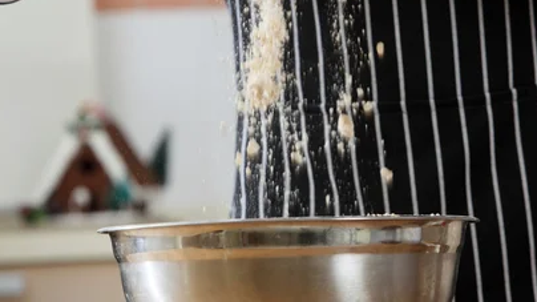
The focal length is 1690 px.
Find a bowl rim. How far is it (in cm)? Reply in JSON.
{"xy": [290, 222], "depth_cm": 158.3}
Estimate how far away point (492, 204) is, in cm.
208.9
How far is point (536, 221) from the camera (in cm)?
208.5
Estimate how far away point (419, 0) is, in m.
2.16
